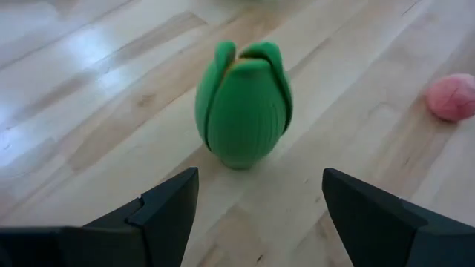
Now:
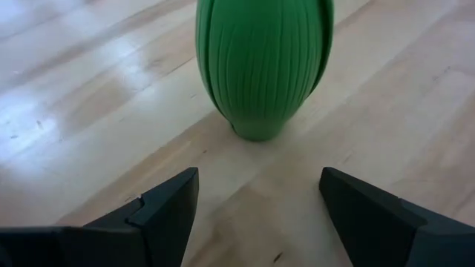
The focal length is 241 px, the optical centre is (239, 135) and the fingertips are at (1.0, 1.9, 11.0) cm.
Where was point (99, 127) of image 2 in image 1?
[105, 162]
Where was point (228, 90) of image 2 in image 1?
[221, 143]
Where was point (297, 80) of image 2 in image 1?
[271, 137]
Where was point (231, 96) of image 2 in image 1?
[223, 146]
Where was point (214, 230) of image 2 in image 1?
[212, 243]
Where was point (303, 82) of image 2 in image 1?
[275, 137]
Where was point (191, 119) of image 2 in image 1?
[186, 152]
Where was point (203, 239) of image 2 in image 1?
[203, 251]
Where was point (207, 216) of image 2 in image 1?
[205, 232]
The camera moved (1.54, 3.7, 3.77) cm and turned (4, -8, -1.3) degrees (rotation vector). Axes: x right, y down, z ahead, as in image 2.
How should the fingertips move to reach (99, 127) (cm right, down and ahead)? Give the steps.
Match in image 1: (105, 162)
Lens distortion: small
Without the rotation = (105, 162) rotated by (-4, 8, 1.3) degrees = (144, 174)
Shift in y = 174 - 127 = 47 px
Pixels from centre = 174 - 135 = 39 px
Depth = (focal length * move down - pixels from centre * move ahead) / shift = (241 * 3.7 - 39 * 3.77) / 47 = (891.7 - 147.03) / 47 = 744.67 / 47 = 15.8 cm
Right of the camera: about -9.3 cm
Down from the camera: about -0.6 cm
From the fingertips = (right, down, depth) - fingertips = (-9.3, -0.6, 15.8) - (1.0, 1.9, 11.0) = (-10.3, -2.5, 4.8) cm
Between the fingers? no
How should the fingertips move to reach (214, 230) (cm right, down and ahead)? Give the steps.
Match in image 1: (212, 243)
Lens distortion: small
Without the rotation = (212, 243) rotated by (-4, 8, 1.3) degrees = (243, 263)
Shift in y = 263 - 230 = 33 px
Pixels from centre = 263 - 135 = 128 px
Depth = (focal length * move down - pixels from centre * move ahead) / shift = (241 * 3.7 - 128 * 3.77) / 33 = (891.7 - 482.56) / 33 = 409.14 / 33 = 12.4 cm
Right of the camera = (x - centre x) * depth / focal length = (214 - 239) * 12.4 / 241 = -1.3 cm
Down from the camera = (y - centre y) * depth / focal length = (230 - 135) * 12.4 / 241 = 4.9 cm
From the fingertips = (right, down, depth) - fingertips = (-1.3, 4.9, 12.4) - (1.0, 1.9, 11.0) = (-2.3, 3.0, 1.4) cm
Between the fingers? no
